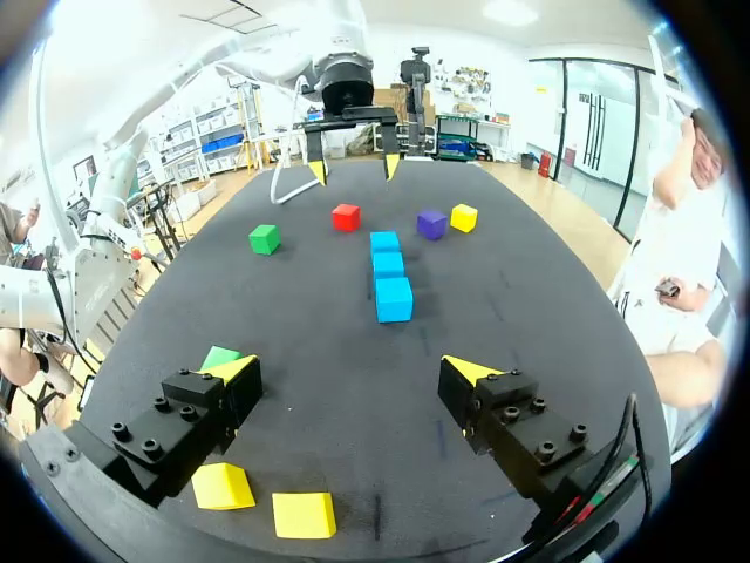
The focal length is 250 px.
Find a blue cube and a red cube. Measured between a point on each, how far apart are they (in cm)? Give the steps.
Blue cube: at (394, 298), depth ≈ 21.1 cm
Red cube: at (345, 214), depth ≈ 34.5 cm
Gap across the image ≈ 11.6 cm
Depth gap = 34.5 - 21.1 = 13.4 cm
Straight-line distance = sqrt(gap across the image^2 + depth gap^2) = sqrt(11.6^2 + 13.4^2) = 17.7 cm
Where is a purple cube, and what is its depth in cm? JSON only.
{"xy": [430, 222], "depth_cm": 31.8}
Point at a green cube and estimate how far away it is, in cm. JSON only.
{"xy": [264, 239], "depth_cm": 31.3}
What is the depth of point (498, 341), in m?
0.197
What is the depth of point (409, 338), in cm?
21.2
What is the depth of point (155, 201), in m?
1.176
